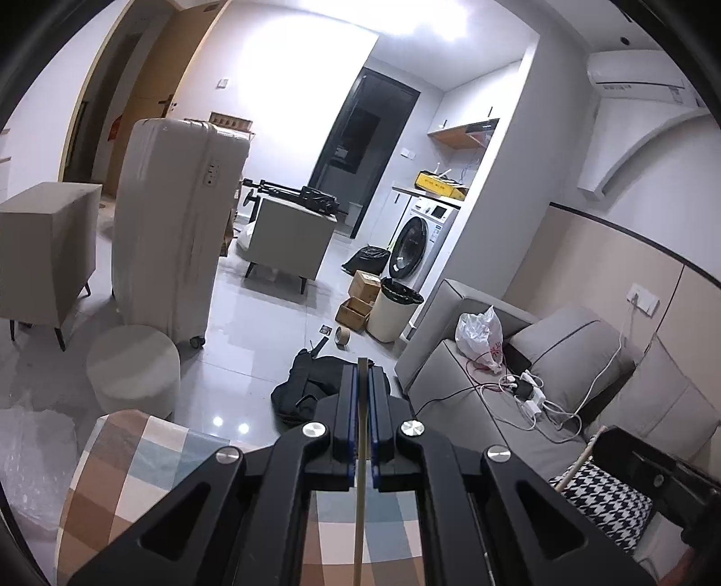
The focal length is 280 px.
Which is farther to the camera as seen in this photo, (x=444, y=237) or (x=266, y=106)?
(x=266, y=106)

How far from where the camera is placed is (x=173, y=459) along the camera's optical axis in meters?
0.259

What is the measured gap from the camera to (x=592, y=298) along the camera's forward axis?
3.331 ft

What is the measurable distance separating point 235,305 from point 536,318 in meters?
1.464

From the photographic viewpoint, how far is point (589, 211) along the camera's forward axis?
1107 mm

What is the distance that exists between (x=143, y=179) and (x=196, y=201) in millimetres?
166

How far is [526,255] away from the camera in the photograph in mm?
1530

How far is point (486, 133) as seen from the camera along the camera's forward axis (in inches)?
68.94

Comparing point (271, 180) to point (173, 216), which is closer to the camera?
point (173, 216)

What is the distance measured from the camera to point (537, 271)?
1425mm

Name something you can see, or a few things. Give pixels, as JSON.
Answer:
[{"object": "chopstick", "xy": [359, 519]}]

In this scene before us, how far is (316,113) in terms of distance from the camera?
2.066 meters

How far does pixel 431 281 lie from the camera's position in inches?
62.09

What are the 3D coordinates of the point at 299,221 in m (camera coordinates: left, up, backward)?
(0.324, 0.457, -1.408)

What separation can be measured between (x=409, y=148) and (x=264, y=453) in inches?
134.41

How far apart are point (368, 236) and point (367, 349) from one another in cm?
215.2

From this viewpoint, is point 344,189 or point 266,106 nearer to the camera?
point 266,106

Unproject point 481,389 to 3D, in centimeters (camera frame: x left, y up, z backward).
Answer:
(-35.3, -23.9, -73.3)
